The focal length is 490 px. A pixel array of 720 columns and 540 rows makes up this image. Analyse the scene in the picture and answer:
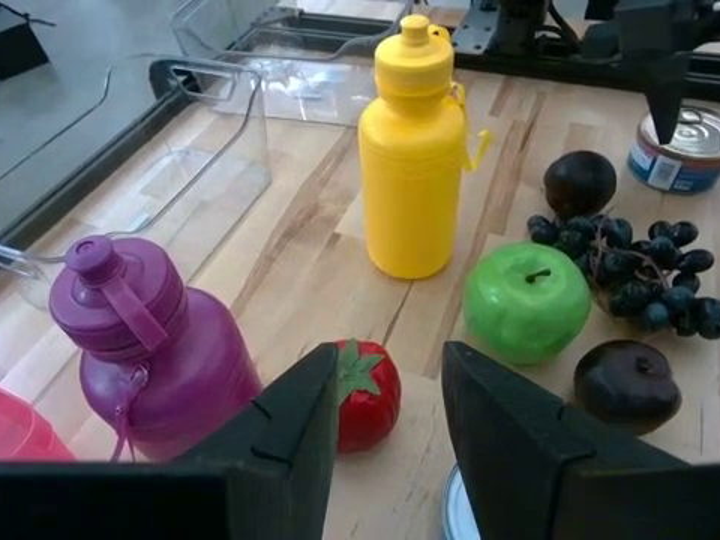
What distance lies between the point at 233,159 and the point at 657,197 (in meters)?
0.425

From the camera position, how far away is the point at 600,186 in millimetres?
405

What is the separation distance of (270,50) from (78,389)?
53.8cm

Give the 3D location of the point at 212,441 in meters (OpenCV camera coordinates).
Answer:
(-0.019, 0.022, 0.062)

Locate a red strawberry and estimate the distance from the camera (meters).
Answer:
(365, 393), 0.274 meters

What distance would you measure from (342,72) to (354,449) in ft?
1.638

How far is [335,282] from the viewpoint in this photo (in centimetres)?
40.8

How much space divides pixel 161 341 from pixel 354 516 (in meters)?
0.180

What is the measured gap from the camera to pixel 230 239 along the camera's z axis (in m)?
0.451

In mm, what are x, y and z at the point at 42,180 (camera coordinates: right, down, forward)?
(-1344, -378, 2011)

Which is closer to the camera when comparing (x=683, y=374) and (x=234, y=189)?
(x=683, y=374)

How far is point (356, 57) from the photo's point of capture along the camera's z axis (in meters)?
0.660

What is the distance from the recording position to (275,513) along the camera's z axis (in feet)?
0.162

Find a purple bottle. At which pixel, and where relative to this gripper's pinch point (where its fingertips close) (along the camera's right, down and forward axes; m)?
(150,353), offset (-0.087, 0.012, 0.072)

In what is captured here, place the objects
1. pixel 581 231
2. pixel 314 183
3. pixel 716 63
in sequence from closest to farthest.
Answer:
pixel 581 231
pixel 314 183
pixel 716 63

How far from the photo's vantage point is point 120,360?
0.182 metres

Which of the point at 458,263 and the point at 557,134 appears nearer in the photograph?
the point at 458,263

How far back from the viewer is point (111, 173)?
530 mm

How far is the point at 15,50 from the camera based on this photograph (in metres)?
2.647
